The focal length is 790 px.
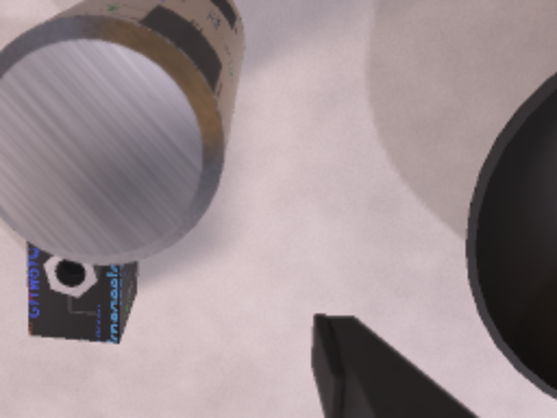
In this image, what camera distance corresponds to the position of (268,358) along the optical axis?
0.325 m

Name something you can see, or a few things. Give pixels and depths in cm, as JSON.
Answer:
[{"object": "can", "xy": [112, 118], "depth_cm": 15.0}, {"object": "nut", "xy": [68, 279], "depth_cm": 26.3}]

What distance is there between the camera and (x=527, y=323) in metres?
0.293

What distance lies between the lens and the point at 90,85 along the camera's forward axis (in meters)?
0.148

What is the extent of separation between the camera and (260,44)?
10.96 inches

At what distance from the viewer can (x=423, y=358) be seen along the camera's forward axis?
32.5 centimetres
